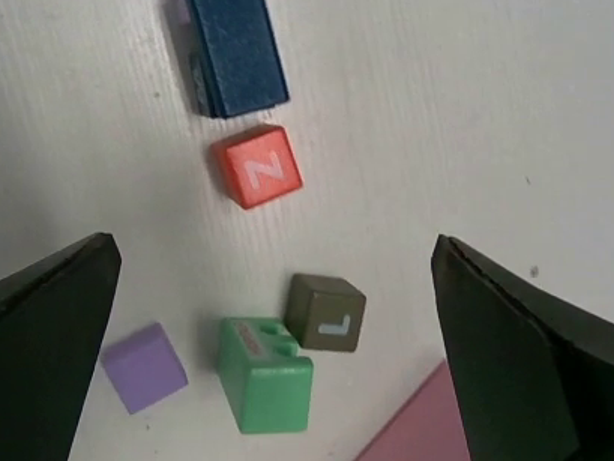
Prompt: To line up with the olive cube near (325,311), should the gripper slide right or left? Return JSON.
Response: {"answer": "right"}

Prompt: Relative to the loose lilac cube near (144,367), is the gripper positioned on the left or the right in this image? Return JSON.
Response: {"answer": "right"}

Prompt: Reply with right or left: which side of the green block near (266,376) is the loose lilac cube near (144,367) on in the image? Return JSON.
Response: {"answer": "left"}

